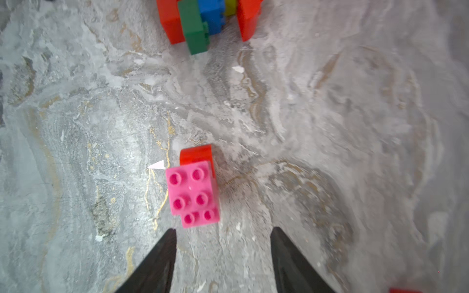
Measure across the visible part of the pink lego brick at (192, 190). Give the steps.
Physical size ≈ 4.4 cm
Edges: (188, 164), (199, 225)
Size in pixels = √((199 − 188)² + (225 − 164)²) = 62 px
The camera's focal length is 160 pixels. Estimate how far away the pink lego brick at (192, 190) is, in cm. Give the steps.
Distance from the camera = focal length × physical size / size in pixels = 160 × 4.4 / 62 = 11.4 cm
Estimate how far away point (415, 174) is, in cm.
17.2
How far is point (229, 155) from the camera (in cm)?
17.7
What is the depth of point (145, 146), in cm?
17.9
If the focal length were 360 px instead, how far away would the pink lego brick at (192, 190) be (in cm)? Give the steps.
Distance from the camera = focal length × physical size / size in pixels = 360 × 4.4 / 62 = 25.5 cm
